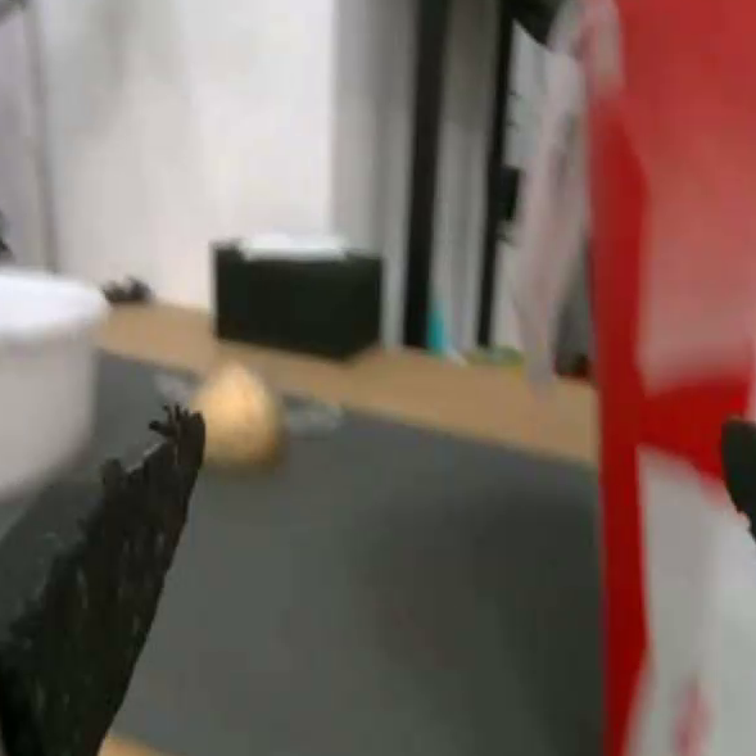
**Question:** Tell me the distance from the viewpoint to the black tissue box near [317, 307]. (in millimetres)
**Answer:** 794

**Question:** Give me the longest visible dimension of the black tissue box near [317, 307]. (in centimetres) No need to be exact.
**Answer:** 22

